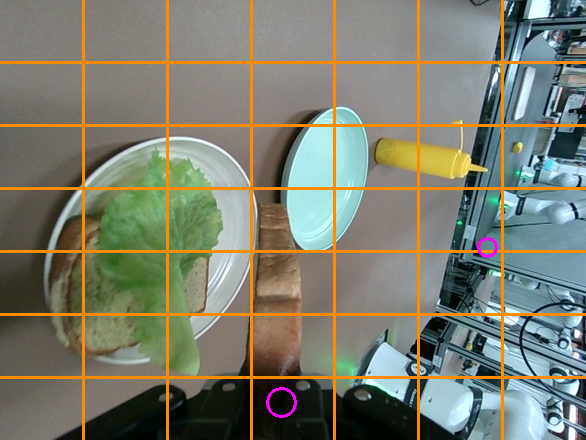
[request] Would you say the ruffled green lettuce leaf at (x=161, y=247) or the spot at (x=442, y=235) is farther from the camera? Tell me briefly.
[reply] Probably the spot at (x=442, y=235).
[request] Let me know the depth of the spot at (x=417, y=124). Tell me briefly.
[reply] Its depth is about 30.9 in.
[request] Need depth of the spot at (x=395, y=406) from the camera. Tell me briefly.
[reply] 4.1 in, roughly.
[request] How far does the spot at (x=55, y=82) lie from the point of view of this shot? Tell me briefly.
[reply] Close to 9.1 in.
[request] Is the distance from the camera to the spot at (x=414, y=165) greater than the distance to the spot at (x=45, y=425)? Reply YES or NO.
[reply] YES
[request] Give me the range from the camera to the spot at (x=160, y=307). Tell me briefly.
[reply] It's roughly 10.2 in from the lens.
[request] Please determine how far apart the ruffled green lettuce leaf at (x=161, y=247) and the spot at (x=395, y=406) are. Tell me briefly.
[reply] roughly 8.0 in
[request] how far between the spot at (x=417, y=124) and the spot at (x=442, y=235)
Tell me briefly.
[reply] Estimated: 25.3 in.
